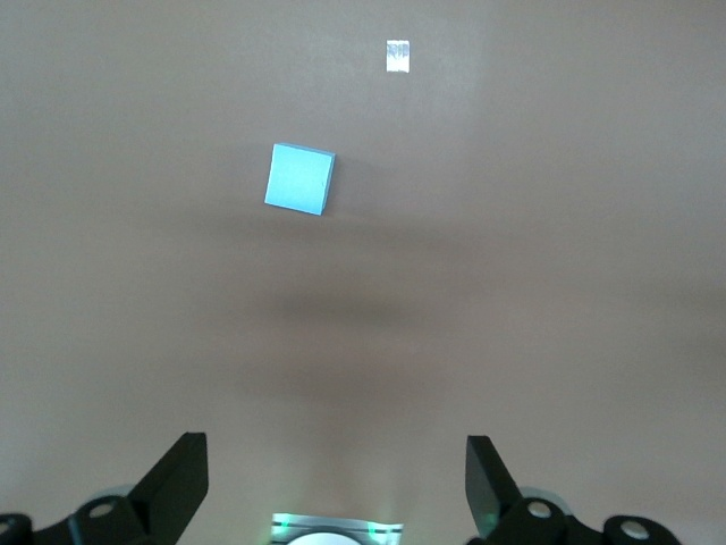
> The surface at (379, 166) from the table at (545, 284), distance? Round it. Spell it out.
Twenty-six centimetres
